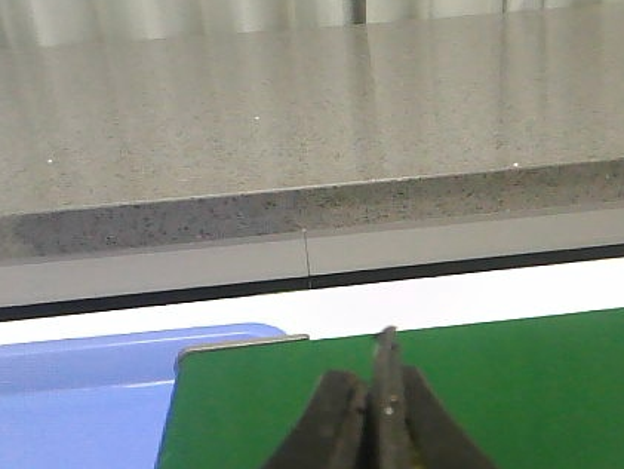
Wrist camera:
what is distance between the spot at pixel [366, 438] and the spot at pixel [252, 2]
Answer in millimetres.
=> Just about 1081 millimetres.
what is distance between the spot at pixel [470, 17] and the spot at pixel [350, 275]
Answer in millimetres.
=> Just about 652 millimetres.
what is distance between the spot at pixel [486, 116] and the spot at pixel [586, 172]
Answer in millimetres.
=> Just about 146 millimetres.
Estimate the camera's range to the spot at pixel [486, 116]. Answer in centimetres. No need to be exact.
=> I'd estimate 70 centimetres.
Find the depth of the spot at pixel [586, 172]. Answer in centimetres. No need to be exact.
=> Roughly 58 centimetres from the viewpoint.
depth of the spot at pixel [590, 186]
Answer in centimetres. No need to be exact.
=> Roughly 58 centimetres from the viewpoint.
